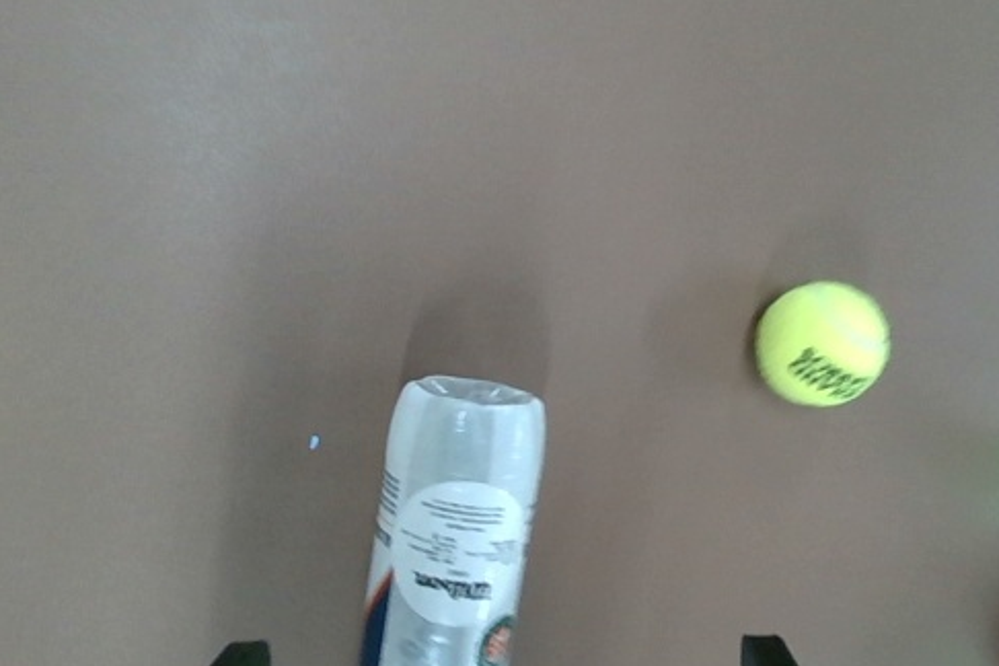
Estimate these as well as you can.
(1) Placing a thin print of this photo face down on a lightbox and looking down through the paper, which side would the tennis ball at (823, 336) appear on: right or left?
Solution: Left.
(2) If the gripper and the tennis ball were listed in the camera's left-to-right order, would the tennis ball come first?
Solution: No.
